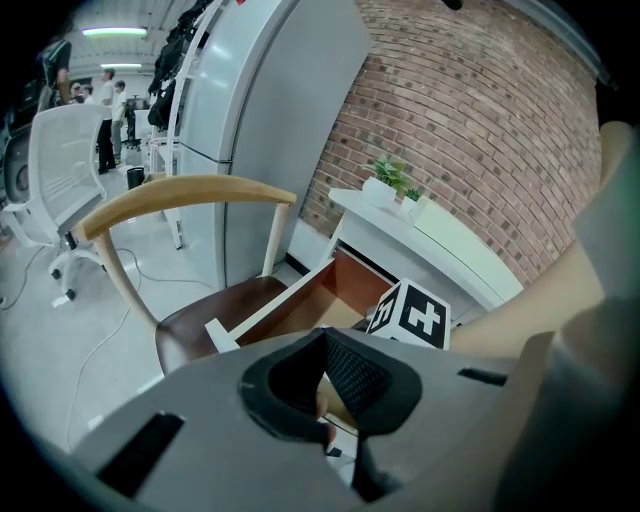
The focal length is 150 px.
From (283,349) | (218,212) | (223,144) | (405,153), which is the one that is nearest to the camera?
(283,349)

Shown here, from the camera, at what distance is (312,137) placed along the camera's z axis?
0.605 meters

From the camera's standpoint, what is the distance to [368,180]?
0.807ft

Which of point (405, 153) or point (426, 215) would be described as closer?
point (426, 215)

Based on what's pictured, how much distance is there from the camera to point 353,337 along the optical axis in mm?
92

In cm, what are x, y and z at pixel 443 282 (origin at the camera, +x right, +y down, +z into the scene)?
(20.9, 4.8, 21.7)

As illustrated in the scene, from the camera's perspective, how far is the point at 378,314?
0.526 feet

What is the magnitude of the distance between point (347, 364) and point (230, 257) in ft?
2.373

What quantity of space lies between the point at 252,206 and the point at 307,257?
0.583 meters

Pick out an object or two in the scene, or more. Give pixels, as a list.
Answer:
- red brick wall (470,131)

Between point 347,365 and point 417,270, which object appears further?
point 417,270

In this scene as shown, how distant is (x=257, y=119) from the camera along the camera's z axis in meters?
0.359

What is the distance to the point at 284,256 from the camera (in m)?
1.167

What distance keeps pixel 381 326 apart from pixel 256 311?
0.329m

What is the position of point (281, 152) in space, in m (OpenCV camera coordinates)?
(-0.163, -0.415, 0.534)

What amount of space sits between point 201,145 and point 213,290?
2.292ft

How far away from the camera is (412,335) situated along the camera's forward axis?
0.106m

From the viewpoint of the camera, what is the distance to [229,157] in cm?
37.4
